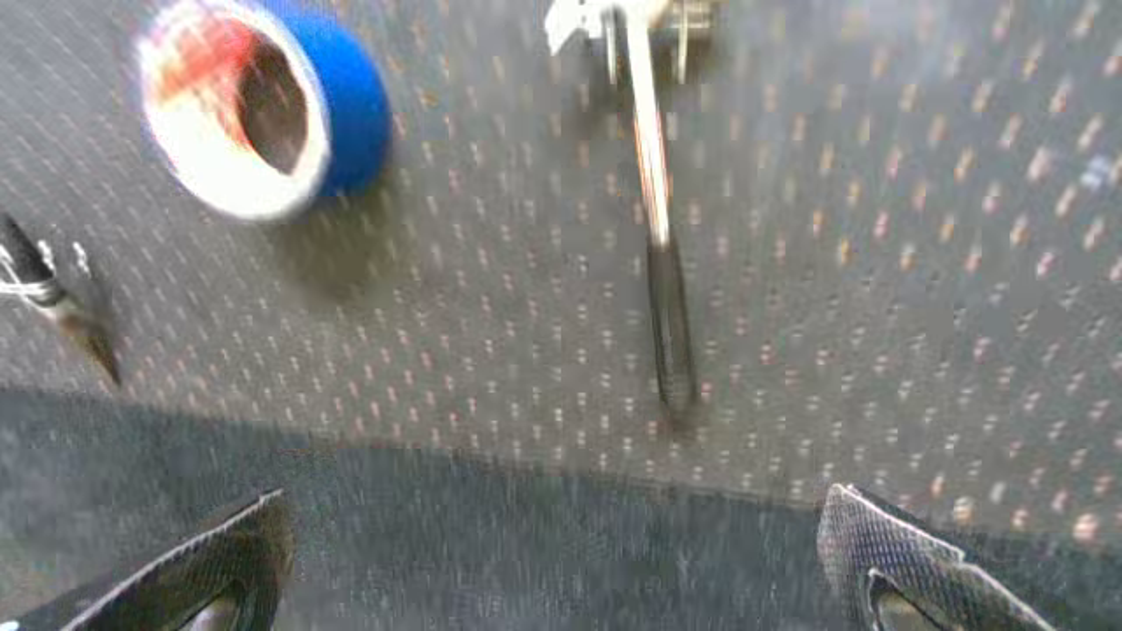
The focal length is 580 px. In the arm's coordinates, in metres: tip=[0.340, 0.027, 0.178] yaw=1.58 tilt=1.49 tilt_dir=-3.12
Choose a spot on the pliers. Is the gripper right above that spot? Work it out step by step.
Pliers: pixel (51, 290)
Going straight down, the gripper lands: below the picture
Offset right in the picture ≈ -0.331 m
Offset up in the picture ≈ 0.237 m
Picture right, in the arm's axes = (cos(yaw), sin(yaw)) = (cos(1.58), sin(1.58)) = (-0.009, 1.000)
Picture up, in the arm's axes = (-sin(yaw), cos(yaw)) = (-1.000, -0.009)
Move = offset right * picture right + offset up * picture up = -0.331 * (-0.009, 1.000) + 0.237 * (-1.000, -0.009) = (-0.234, -0.333) m
Goal = tip + move = (0.340, 0.027) + (-0.234, -0.333) = (0.106, -0.306) m
Distance to move = sqrt((-0.234)^2 + (-0.333)^2) = 0.407 m
Lined up (within 0.02 m)? 0.407 >= 0.02, so no
